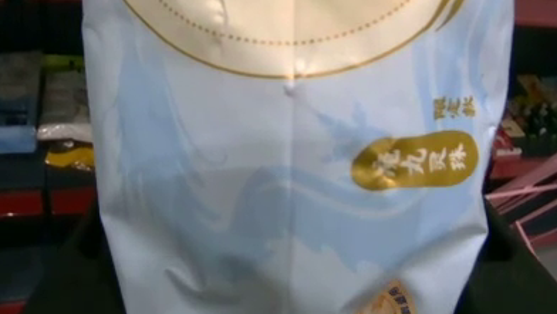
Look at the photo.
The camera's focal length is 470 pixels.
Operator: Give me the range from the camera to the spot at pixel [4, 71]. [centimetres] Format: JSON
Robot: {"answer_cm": 70.7}
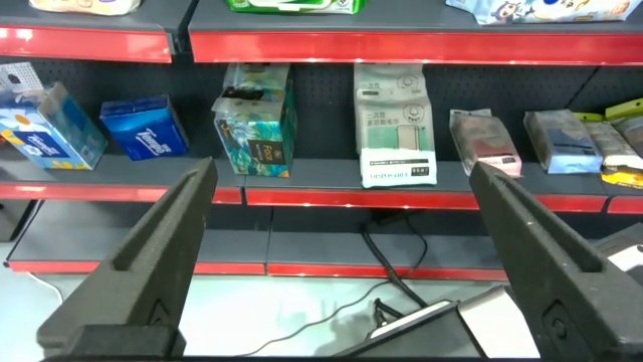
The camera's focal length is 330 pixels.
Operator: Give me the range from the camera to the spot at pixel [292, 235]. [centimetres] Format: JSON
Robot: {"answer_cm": 110.8}
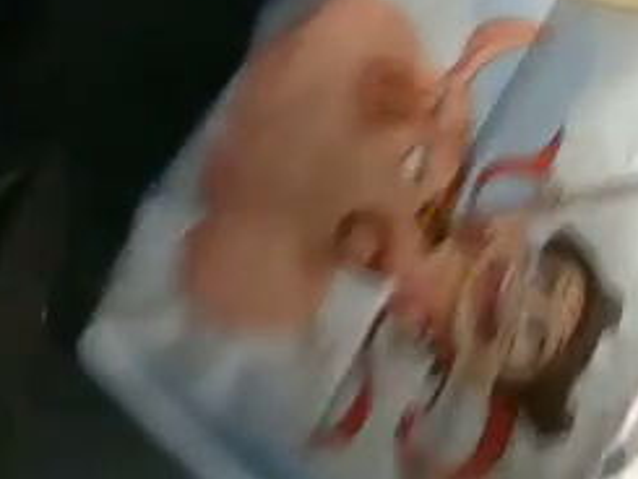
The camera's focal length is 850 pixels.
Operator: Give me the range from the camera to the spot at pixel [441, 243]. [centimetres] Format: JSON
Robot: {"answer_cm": 10.7}
